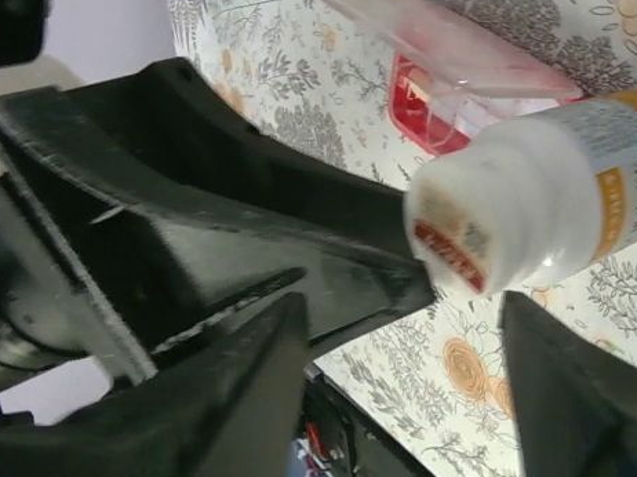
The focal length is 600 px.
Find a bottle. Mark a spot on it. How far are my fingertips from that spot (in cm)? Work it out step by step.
Where the fingertips would meet: at (403, 302), depth ~ 14.9 cm
Bottle: at (582, 174), depth ~ 15.9 cm
Forward = object depth - fingertip depth = 15.9 - 14.9 = 1.0 cm
Right of the fingertips ~ 4.8 cm
Down from the fingertips ~ -3.3 cm
Distance = sqrt(forward**2 + right**2 + down**2) = sqrt(1.0**2 + 4.8**2 + (-3.3)**2) = 5.9 cm
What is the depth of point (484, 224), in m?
0.149
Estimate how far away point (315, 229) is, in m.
0.164
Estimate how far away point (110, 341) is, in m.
0.173
